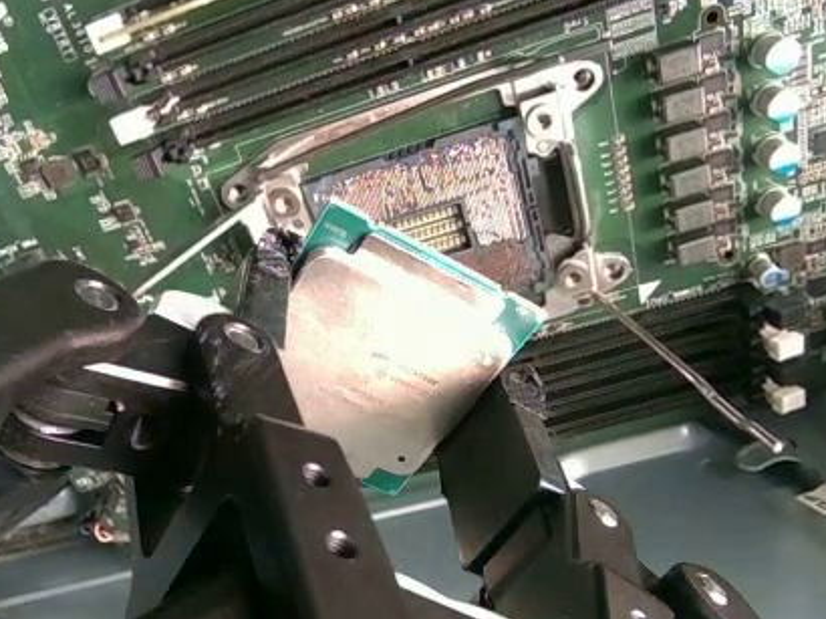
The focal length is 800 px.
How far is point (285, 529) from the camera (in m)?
0.080
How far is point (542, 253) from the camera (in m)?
0.224
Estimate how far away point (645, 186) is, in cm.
21.6
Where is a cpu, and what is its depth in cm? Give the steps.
Pixel: (389, 349)
Endpoints: (292, 251), (467, 409)
Size in pixels = √((467 - 292)² + (409 - 251)²) = 236 px
True size ≈ 4.5 cm
Distance = focal length · true size / size in pixels = 800 · 4.5 / 236 = 15.3 cm
